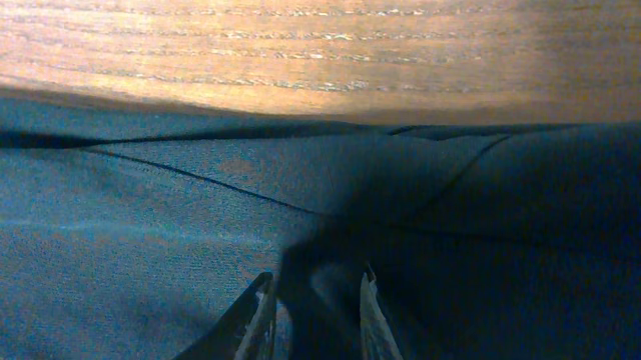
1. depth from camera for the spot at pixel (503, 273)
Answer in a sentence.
The camera sees the spot at pixel (503, 273) at a depth of 3.5 in.
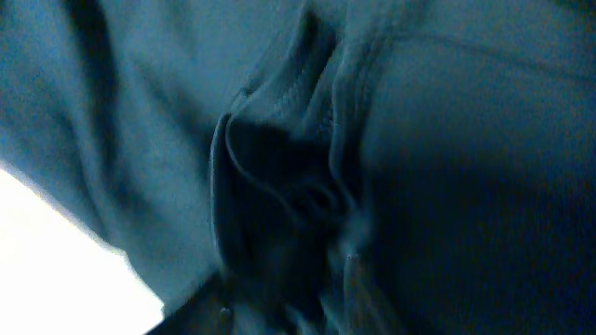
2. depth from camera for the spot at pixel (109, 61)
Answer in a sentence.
The camera sees the spot at pixel (109, 61) at a depth of 5.4 in.
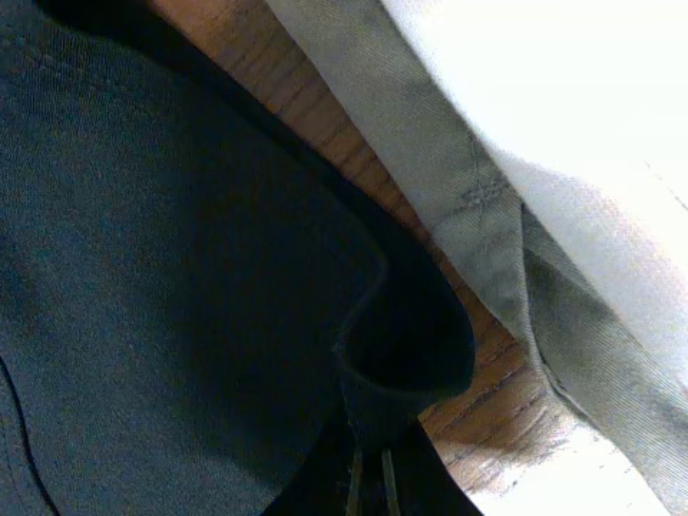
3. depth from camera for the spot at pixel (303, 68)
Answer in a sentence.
The camera sees the spot at pixel (303, 68) at a depth of 3.6 in.
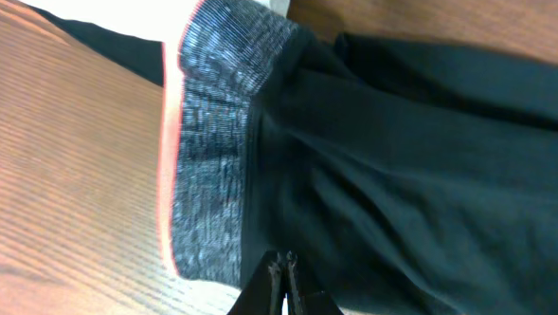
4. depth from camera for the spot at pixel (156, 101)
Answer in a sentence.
The camera sees the spot at pixel (156, 101) at a depth of 9.2 in.
